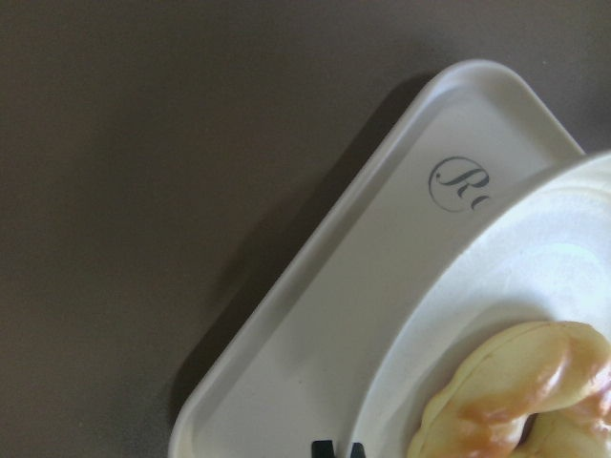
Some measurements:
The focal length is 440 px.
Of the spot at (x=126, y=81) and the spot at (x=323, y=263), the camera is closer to the spot at (x=126, y=81).
